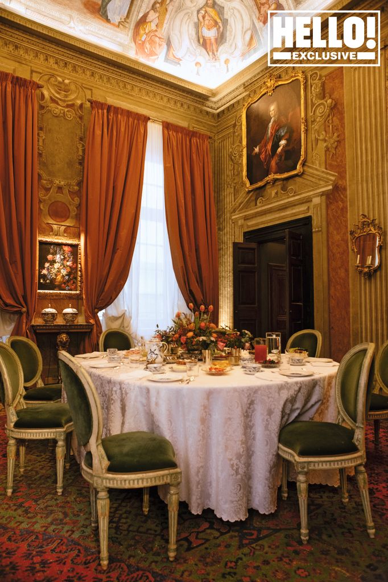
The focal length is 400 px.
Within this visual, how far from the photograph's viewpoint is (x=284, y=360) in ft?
10.7

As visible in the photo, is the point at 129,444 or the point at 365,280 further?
the point at 365,280

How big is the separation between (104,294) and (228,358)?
141 inches

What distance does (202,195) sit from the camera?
7367 millimetres

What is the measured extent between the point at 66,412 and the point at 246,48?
22.1ft

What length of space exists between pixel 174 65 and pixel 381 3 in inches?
139

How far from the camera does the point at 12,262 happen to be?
5.44 metres

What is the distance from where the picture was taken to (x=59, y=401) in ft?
11.0

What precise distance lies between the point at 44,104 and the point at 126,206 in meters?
1.87

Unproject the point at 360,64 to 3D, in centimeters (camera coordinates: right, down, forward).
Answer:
(213, -290, 512)

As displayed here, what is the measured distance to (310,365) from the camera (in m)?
2.99

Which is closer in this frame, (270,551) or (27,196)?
(270,551)

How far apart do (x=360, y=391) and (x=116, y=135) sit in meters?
5.74

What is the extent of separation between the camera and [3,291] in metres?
5.30

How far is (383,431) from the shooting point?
382cm

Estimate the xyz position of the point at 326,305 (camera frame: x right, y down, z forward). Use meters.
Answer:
(1.80, 0.20, 5.45)

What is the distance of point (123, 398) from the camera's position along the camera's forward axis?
2434mm

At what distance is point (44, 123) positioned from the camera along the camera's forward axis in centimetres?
596

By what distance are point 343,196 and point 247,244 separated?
184 centimetres

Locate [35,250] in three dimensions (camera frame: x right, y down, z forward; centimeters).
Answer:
(-222, -56, 560)

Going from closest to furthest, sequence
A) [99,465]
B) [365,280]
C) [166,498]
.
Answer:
[99,465] → [166,498] → [365,280]

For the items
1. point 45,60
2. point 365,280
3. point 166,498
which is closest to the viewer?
point 166,498

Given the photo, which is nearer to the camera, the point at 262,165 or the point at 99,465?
the point at 99,465
